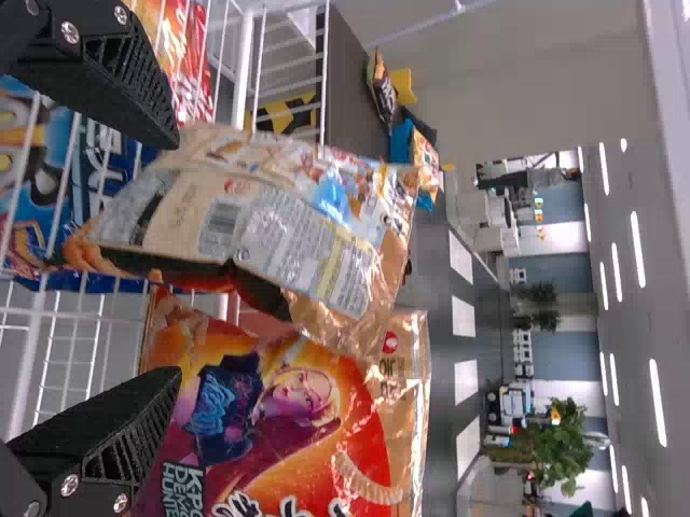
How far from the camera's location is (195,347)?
27.1cm

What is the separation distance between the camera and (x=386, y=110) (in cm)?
132.6

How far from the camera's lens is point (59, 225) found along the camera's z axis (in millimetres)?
327

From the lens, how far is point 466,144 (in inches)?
73.26

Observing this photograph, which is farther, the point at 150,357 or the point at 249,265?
the point at 150,357

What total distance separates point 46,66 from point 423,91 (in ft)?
5.42

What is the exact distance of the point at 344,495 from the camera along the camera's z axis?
0.768 ft

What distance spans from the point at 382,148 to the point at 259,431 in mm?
1180

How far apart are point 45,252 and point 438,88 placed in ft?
4.99

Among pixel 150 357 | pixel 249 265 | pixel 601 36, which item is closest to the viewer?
pixel 249 265

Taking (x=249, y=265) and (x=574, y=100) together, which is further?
(x=574, y=100)

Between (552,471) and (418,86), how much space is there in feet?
20.55

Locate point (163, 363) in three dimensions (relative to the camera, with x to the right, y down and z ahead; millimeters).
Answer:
(-122, 70, 276)

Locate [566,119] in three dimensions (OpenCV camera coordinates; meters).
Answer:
(0.841, -0.534, 1.636)

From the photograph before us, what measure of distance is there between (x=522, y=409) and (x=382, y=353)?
710.9 cm

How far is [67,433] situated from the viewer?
10.1cm

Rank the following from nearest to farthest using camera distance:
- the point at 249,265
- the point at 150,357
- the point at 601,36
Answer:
the point at 249,265, the point at 150,357, the point at 601,36

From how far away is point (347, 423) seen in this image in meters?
0.24

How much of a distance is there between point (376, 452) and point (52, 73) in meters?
0.23

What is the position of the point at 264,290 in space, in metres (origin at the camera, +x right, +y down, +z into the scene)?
(-0.045, 0.018, 0.223)

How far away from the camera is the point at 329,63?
41.80 inches

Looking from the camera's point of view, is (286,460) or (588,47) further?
(588,47)

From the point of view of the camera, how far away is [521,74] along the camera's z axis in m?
1.48
